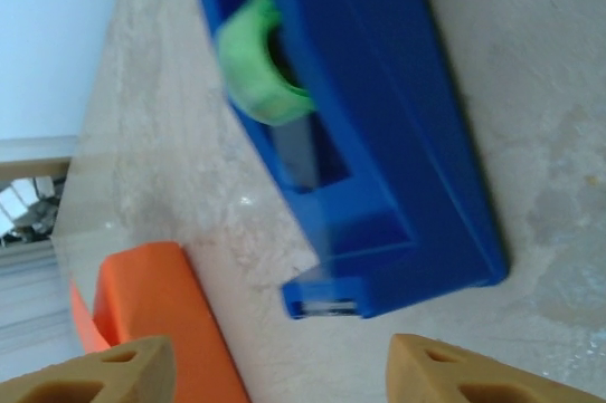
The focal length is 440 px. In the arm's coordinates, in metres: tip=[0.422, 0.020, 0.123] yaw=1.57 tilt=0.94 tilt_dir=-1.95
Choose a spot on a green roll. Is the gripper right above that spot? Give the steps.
Green roll: at (263, 86)
Spot straight below the gripper: (496, 268)
Gap right in the image ≈ -0.047 m
Gap up in the image ≈ 0.061 m
Image right, in the arm's axes = (cos(yaw), sin(yaw)) = (cos(1.57), sin(1.57)) = (0.001, 1.000)
Image up, in the arm's axes = (-sin(yaw), cos(yaw)) = (-1.000, 0.001)
Move = gap right × image right + gap up × image up = -0.047 × (0.001, 1.000) + 0.061 × (-1.000, 0.001) = (-0.061, -0.047) m
Goal = tip + move = (0.422, 0.020) + (-0.061, -0.047) = (0.361, -0.027) m
Distance to move = √((-0.061)² + (-0.047)²) = 0.077 m
Lined up (within 0.02 m)? 0.077 ≥ 0.02, so no
